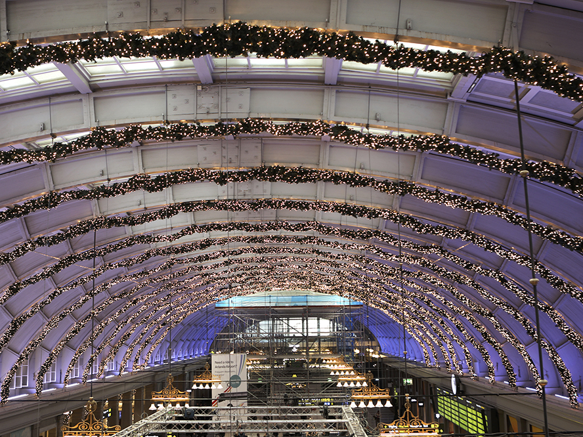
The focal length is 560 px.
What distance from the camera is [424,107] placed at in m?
12.6

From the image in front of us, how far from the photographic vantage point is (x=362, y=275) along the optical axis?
1284 inches

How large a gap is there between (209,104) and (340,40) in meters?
4.64

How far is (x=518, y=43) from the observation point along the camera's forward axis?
851cm

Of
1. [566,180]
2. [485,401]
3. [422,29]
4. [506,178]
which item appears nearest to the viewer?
[422,29]

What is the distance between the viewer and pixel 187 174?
50.0 ft

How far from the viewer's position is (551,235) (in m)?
15.2

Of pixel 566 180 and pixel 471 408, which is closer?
pixel 566 180

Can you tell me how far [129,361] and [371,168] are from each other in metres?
35.9

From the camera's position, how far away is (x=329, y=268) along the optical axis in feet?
112

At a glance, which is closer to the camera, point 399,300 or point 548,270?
point 548,270

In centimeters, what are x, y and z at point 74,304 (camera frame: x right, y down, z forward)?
(-1087, 432, 2787)

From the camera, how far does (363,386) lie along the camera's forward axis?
35.5 meters

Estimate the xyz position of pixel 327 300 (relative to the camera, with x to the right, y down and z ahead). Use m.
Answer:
(3.41, 7.88, 53.79)

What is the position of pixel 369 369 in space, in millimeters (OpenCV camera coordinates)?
(7779, 15076, 56529)

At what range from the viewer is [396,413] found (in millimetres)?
49097

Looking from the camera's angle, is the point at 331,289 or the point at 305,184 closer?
the point at 305,184

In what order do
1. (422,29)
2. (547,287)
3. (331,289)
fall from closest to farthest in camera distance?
(422,29), (547,287), (331,289)

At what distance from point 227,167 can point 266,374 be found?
123 ft

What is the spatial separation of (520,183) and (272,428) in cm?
1193

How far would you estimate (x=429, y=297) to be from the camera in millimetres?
32698

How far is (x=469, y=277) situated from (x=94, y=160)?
54.7ft

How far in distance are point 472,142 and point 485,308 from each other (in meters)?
17.1
